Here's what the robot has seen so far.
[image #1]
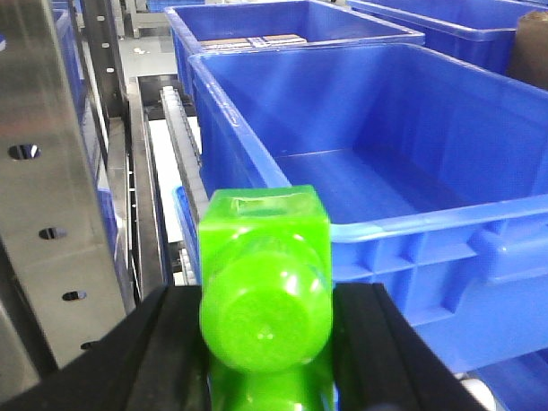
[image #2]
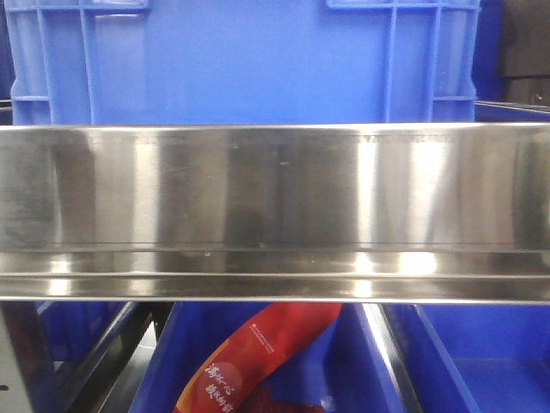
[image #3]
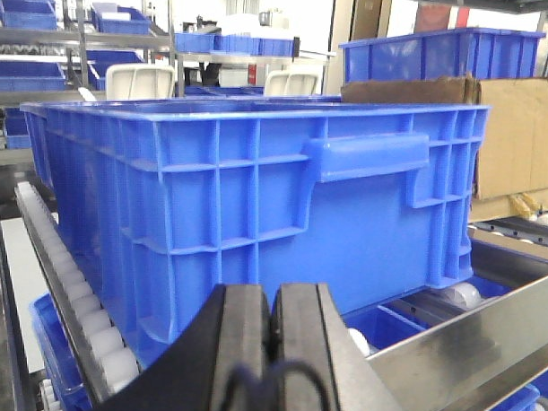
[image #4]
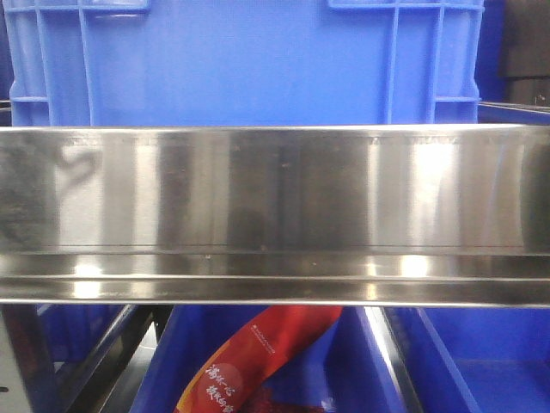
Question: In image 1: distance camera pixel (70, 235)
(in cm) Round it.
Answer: ~23 centimeters

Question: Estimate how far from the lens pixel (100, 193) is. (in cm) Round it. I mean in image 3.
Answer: ~35 centimeters

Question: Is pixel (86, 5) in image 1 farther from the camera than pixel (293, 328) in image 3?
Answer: yes

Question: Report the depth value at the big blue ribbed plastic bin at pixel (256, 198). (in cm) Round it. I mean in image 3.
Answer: ~27 centimeters

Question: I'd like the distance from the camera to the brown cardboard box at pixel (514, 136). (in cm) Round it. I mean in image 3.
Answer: ~67 centimeters

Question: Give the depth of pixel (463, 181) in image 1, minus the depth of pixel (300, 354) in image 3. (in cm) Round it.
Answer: 46 centimeters

